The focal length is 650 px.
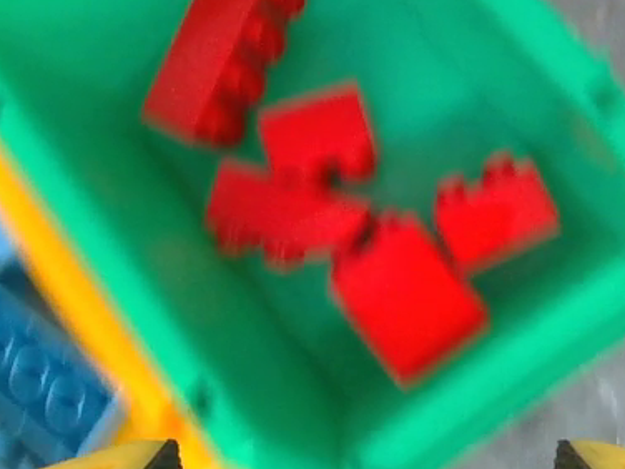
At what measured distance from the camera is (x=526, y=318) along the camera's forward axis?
176mm

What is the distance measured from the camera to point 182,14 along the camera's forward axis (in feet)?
0.73

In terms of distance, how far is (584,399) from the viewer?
208 mm

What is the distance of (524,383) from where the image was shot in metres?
0.18

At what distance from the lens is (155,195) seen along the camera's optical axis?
0.20 meters

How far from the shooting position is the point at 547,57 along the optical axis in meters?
0.14

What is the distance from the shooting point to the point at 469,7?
0.15 meters

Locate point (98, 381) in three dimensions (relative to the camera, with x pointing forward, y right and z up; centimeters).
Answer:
(21.9, -7.0, -4.8)

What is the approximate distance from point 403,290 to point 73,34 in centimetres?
12.3

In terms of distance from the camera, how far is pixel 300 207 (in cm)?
19.5

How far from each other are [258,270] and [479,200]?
3.23 inches

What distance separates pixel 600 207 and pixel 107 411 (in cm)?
16.6

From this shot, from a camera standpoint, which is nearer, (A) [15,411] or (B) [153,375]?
(B) [153,375]

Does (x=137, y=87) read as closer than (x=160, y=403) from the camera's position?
No

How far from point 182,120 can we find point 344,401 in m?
0.10

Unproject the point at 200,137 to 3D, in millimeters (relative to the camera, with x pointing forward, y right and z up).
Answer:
(205, -35, 30)

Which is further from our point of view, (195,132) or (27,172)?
(195,132)

